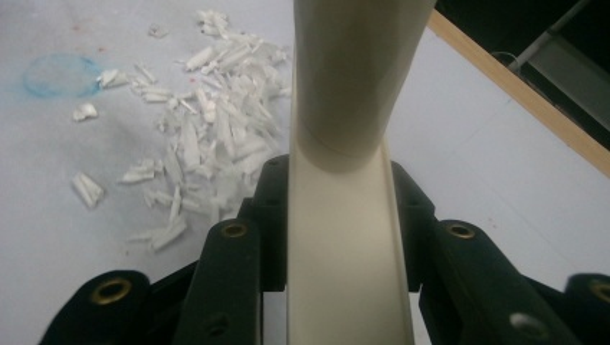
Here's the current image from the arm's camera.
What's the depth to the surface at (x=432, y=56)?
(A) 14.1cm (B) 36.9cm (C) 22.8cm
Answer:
B
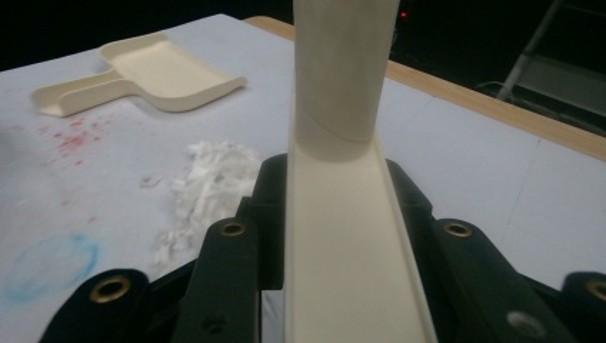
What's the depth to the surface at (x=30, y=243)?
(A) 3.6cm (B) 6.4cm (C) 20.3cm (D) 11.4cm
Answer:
C
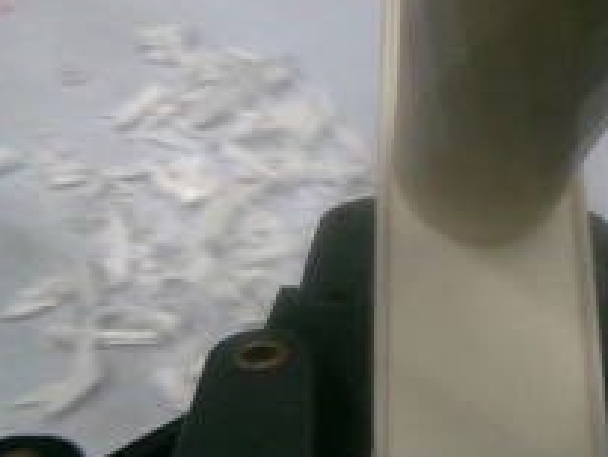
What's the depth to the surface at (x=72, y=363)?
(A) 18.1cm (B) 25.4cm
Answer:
B
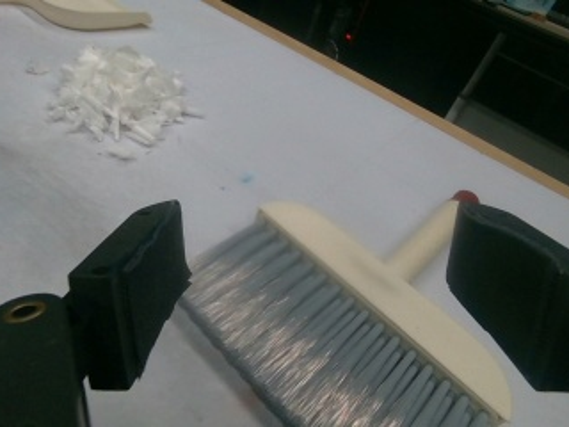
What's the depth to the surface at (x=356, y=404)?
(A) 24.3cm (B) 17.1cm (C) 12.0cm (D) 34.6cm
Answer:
B
